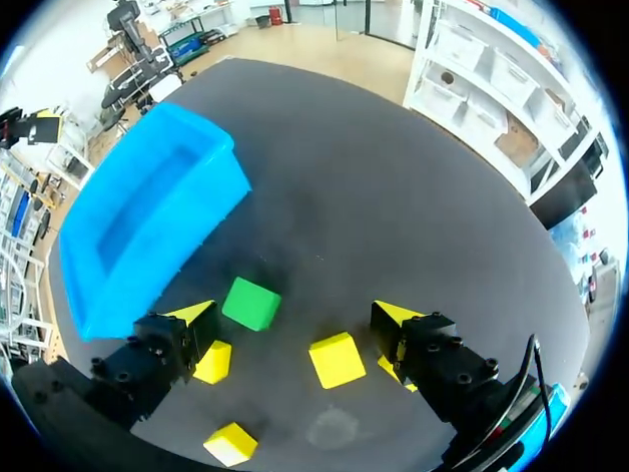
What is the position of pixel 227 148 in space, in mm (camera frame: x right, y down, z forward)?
(-62, -63, 134)

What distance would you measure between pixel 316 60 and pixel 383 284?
7.136 ft

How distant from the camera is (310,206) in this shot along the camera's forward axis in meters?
0.185

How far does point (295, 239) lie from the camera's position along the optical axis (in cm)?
17.6

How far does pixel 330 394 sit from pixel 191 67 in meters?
3.288

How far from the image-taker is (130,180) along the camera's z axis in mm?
195

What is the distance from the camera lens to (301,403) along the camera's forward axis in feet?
0.422

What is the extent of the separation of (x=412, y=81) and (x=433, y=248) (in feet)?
4.346

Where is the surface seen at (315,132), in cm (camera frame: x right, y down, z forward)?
(0.2, -11.5, 21.6)

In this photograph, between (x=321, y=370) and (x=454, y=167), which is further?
(x=454, y=167)

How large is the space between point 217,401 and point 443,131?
0.381m

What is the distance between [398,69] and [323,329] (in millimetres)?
2227

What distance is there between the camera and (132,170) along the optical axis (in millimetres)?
190

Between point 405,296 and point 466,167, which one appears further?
point 466,167

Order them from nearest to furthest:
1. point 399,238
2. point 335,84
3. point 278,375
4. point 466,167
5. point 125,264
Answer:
point 125,264
point 278,375
point 399,238
point 466,167
point 335,84

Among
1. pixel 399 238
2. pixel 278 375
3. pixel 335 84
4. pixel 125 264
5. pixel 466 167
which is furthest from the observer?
pixel 335 84

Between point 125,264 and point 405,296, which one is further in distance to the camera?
point 405,296

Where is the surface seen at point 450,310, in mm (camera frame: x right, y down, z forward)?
(116, 63, 145)

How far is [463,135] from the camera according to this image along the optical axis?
0.977m

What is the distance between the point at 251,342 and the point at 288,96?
0.294 m

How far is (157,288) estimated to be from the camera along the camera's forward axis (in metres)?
0.152

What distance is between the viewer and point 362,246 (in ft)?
0.559

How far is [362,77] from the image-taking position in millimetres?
1379
